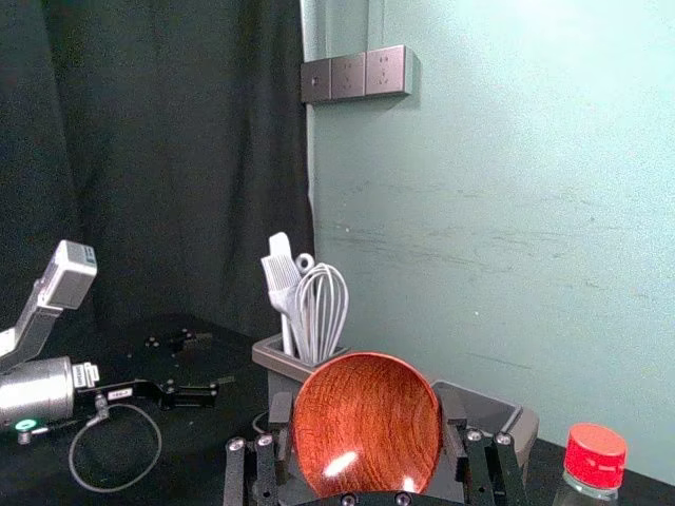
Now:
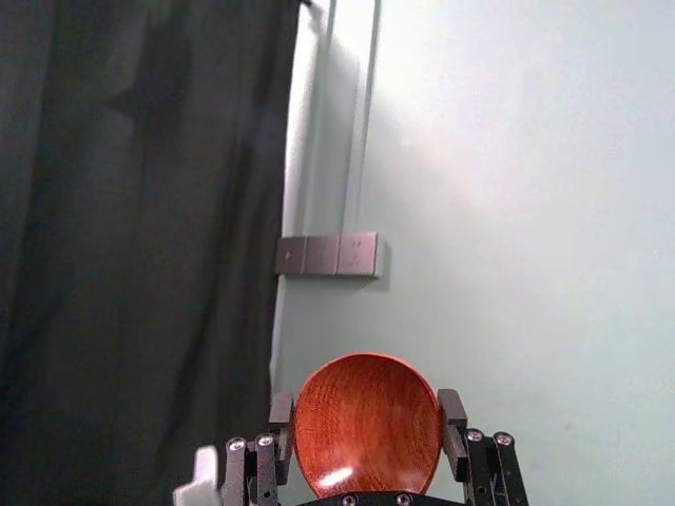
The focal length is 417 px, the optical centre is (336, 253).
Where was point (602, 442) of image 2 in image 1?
[623, 228]
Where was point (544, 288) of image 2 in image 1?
[583, 84]
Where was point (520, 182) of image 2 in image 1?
out of view
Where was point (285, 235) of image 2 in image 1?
[308, 59]
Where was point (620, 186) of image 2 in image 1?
out of view
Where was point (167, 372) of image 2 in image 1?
[217, 206]
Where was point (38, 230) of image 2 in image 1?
[67, 75]
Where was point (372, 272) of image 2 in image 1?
[402, 88]
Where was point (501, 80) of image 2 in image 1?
out of view
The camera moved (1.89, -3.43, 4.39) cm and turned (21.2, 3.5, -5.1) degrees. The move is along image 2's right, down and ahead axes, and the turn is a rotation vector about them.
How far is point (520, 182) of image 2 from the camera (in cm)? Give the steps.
In image 1: out of view, so can't triangulate
Depth ≈ 73.3 cm
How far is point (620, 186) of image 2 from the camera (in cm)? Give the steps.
In image 1: out of view, so can't triangulate
Depth ≈ 65.1 cm
